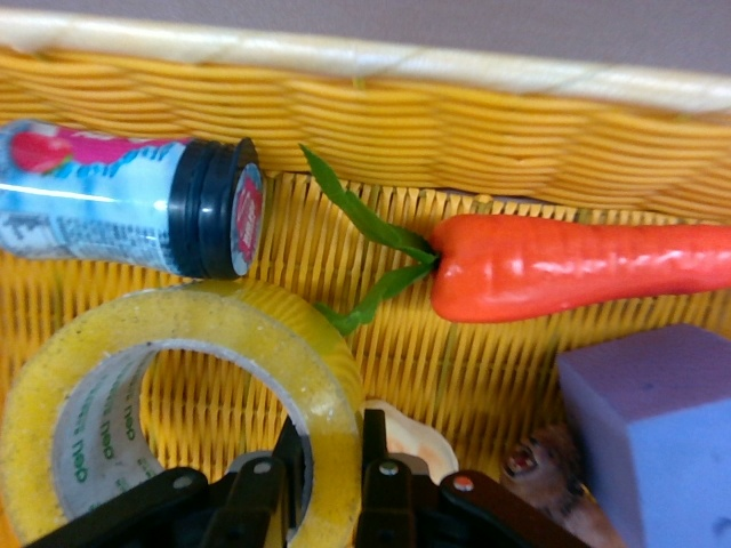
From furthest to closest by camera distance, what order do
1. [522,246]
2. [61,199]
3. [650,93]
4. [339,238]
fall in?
1. [339,238]
2. [522,246]
3. [61,199]
4. [650,93]

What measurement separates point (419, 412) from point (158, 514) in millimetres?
129

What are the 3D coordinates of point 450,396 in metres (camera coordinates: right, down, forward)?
(0.038, 0.056, 0.205)

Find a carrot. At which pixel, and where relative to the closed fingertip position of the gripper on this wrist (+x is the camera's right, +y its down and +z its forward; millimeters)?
(571, 268), offset (84, -62, -6)

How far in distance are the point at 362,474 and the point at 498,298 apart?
0.250ft

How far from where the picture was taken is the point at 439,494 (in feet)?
0.37

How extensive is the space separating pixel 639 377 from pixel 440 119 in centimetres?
12.3

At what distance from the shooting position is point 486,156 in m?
0.15

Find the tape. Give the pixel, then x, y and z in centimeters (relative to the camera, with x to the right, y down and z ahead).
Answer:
(173, 389), at (-9.1, 5.4, 20.6)

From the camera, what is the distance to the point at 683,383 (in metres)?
0.16

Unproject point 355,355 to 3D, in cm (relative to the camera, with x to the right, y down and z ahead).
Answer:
(-0.6, 3.6, 20.0)

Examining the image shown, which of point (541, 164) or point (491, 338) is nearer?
point (541, 164)

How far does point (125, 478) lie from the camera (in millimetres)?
158

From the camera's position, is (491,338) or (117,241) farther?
(491,338)

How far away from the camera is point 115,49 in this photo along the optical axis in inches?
4.40

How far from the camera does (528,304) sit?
0.529 feet

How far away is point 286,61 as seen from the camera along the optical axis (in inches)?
4.41

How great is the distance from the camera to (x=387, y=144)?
146 millimetres

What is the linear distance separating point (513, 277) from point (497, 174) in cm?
3.8
